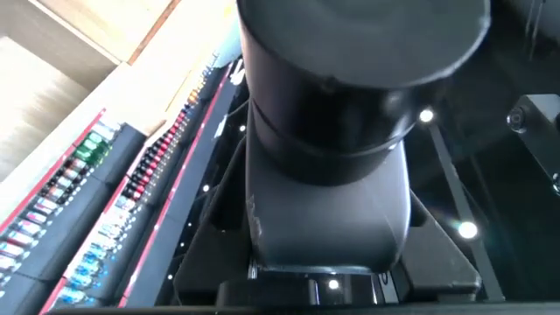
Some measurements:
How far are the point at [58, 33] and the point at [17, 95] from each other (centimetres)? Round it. roughly 18 centimetres
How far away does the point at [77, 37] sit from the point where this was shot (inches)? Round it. Roughly 28 inches from the viewpoint.
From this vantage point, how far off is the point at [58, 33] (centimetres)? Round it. About 70 centimetres from the camera.
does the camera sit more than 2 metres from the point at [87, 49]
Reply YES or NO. NO.
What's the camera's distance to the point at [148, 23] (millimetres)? The camera is 676 millimetres from the point at [148, 23].
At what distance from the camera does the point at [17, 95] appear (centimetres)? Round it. Close to 66 centimetres.
